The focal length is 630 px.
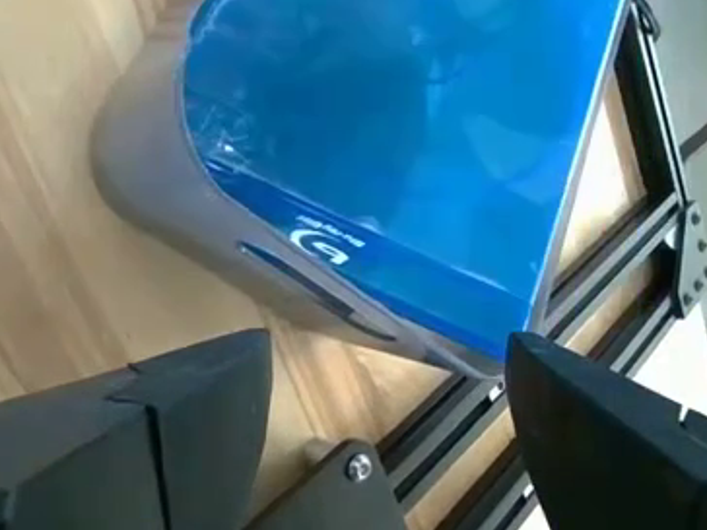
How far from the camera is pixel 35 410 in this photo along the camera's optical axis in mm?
61

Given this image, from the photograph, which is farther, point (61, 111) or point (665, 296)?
point (665, 296)

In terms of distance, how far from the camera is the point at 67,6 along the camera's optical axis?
189 millimetres

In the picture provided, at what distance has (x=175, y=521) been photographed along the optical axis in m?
0.062

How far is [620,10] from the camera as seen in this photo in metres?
0.241

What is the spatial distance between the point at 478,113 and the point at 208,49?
8.8 centimetres

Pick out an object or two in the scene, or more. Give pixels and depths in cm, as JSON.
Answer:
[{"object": "case", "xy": [414, 111], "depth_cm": 19.9}]

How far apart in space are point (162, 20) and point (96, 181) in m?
0.058

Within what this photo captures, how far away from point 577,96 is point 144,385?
0.196m

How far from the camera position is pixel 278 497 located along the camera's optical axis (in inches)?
8.59

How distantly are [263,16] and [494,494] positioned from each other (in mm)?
248

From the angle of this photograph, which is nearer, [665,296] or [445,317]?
[445,317]

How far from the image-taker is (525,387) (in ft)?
0.320

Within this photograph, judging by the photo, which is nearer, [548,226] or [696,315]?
[548,226]

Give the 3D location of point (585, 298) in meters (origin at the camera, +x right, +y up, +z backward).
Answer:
(0.133, -0.019, -0.367)

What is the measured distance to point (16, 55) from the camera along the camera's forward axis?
0.179m

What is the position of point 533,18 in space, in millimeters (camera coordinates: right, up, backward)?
(64, 89, -225)

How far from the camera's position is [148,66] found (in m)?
0.190
